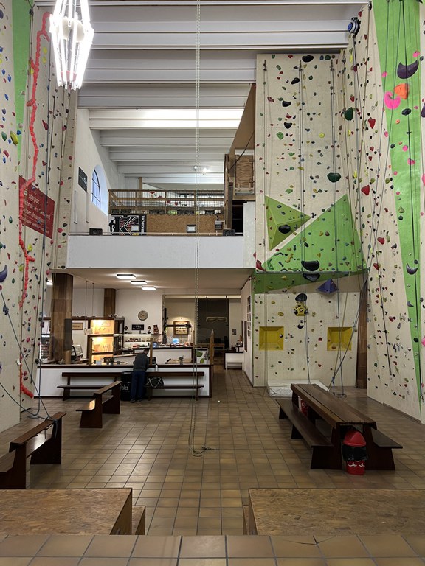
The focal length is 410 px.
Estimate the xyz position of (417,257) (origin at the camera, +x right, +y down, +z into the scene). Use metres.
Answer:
(3.03, -0.37, 6.05)

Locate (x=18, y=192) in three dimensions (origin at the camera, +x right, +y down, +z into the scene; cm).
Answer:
(-310, -144, 655)

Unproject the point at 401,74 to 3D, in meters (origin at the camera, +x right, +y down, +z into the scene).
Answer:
(2.79, -3.07, 6.06)

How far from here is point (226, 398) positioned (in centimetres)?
855

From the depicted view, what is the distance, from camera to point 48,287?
42.6 feet

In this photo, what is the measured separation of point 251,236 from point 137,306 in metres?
7.06

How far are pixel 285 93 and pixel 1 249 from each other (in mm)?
6841

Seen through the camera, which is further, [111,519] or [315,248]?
[315,248]

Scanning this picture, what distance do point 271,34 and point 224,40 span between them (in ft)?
3.40

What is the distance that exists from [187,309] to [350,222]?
11335mm

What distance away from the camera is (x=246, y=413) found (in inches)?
283

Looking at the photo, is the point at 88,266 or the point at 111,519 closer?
the point at 111,519

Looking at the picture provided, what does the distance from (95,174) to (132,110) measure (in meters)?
2.33

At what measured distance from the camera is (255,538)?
1569mm

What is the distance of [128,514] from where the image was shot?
6.99 feet

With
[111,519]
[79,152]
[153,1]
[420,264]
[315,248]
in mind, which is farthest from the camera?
[79,152]

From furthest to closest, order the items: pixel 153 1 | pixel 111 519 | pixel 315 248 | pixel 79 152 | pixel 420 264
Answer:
pixel 79 152
pixel 315 248
pixel 153 1
pixel 420 264
pixel 111 519

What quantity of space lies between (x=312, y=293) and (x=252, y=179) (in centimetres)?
298

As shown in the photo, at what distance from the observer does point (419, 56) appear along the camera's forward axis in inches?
223

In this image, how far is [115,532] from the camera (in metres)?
1.84

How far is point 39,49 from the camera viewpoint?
7211 millimetres

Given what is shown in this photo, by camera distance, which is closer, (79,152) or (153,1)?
(153,1)

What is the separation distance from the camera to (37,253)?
24.9ft
